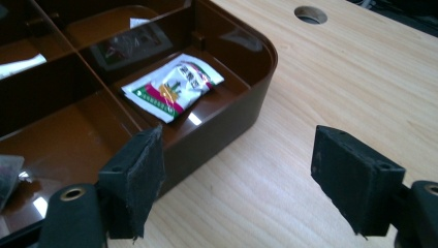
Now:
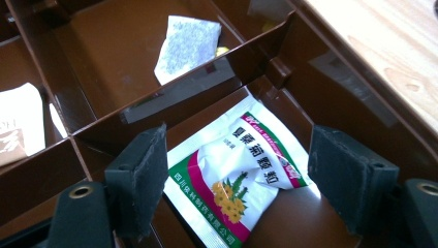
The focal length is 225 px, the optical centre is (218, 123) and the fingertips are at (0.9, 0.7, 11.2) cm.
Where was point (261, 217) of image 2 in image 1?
[192, 105]
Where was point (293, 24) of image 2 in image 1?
[196, 6]
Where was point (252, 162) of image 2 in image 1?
[183, 77]
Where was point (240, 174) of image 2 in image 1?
[175, 82]
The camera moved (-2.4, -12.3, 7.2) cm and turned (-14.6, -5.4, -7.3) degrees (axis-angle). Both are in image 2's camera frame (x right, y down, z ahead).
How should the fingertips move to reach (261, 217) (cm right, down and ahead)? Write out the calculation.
Match in image 1: (192, 105)
Lens distortion: small
Corrected for the turn = (192, 105) rotated by (14.6, 5.4, 7.3) degrees = (219, 43)
Disparity in y = 43 - 217 = -174 px
Pixels from centre = 43 - 123 = -80 px
Depth = (focal length * move down - pixels from centre * move ahead) / disparity = (225 * (-12.3) - (-80) * 7.2) / (-174) = (-2767.5 - (-576)) / (-174) = -2191.5 / (-174) = 12.6 cm
Right of the camera = (x - centre x) * depth / focal length = (261 - 218) * 12.6 / 225 = 2.4 cm
Down from the camera = (y - centre y) * depth / focal length = (217 - 123) * 12.6 / 225 = 5.3 cm
Offset = (right, down, depth) - fingertips = (2.4, 5.3, 12.6) - (0.9, 0.7, 11.2) = (1.5, 4.6, 1.4) cm
Between the fingers? no
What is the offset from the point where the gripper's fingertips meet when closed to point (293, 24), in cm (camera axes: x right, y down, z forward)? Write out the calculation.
Match in image 1: (196, 6)
Lens distortion: small
Corrected for the turn = (196, 6) rotated by (14.6, 5.4, 7.3) degrees = (237, -81)
Disparity in y = -81 - 24 = -105 px
Pixels from centre = -81 - 123 = -204 px
Depth = (focal length * move down - pixels from centre * move ahead) / disparity = (225 * (-12.3) - (-204) * 7.2) / (-105) = (-2767.5 - (-1468.8)) / (-105) = -1298.7 / (-105) = 12.4 cm
Right of the camera = (x - centre x) * depth / focal length = (293 - 218) * 12.4 / 225 = 4.1 cm
Down from the camera = (y - centre y) * depth / focal length = (24 - 123) * 12.4 / 225 = -5.5 cm
Offset = (right, down, depth) - fingertips = (4.1, -5.5, 12.4) - (0.9, 0.7, 11.2) = (3.2, -6.2, 1.2) cm
Between the fingers? no
